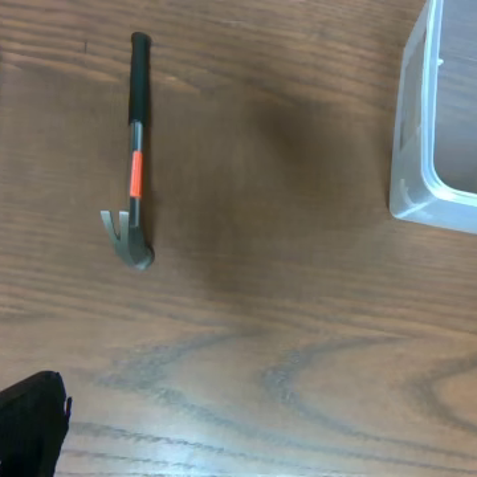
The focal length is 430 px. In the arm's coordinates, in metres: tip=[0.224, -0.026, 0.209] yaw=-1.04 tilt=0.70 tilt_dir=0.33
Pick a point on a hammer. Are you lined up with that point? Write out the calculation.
Hammer: pixel (133, 249)
Spot straight below the gripper: (250, 355)
Error right in the image ≈ -0.084 m
Error up in the image ≈ 0.071 m
Image right, in the arm's axes = (cos(yaw), sin(yaw)) = (cos(-1.04), sin(-1.04)) = (0.506, -0.862)
Image up, in the arm's axes = (-sin(yaw), cos(yaw)) = (0.862, 0.506)
Move = error right × image right + error up × image up = -0.084 × (0.506, -0.862) + 0.071 × (0.862, 0.506) = (0.019, 0.108) m
Goal = tip + move = (0.224, -0.026) + (0.019, 0.108) = (0.243, 0.082) m
Length of the move = √(0.019² + 0.108²) = 0.110 m
Lined up (within 0.02 m)? 0.110 ≥ 0.02, so no
